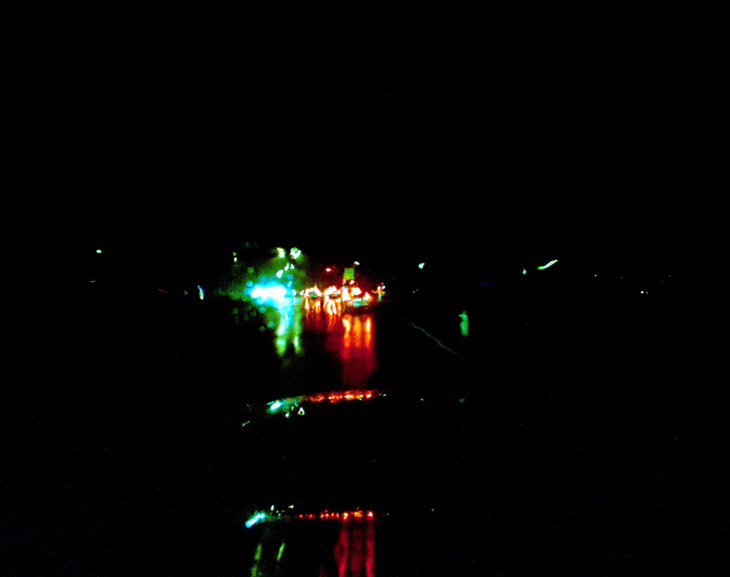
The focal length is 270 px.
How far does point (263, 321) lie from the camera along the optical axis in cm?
1270

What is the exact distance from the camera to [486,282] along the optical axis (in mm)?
13035

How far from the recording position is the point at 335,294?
41.7 meters

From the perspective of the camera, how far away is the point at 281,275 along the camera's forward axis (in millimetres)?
60196

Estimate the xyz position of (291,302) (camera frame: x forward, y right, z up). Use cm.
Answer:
(6121, -1761, -345)

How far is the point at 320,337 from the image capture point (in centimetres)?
847

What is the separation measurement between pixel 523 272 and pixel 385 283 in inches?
2373

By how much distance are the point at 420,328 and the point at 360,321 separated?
7.25 meters

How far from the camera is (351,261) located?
6782 cm

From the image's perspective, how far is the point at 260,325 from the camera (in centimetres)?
1134

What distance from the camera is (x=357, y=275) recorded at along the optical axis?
68.1 m

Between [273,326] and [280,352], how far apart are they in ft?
15.8

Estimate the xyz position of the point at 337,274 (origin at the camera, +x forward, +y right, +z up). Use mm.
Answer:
(67651, -8094, 2973)

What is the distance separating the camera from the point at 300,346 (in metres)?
7.04

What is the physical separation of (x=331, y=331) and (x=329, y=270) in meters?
57.6

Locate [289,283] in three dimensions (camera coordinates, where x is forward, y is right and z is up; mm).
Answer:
(61049, -18041, 696)

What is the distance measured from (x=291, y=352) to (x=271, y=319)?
24.5 feet
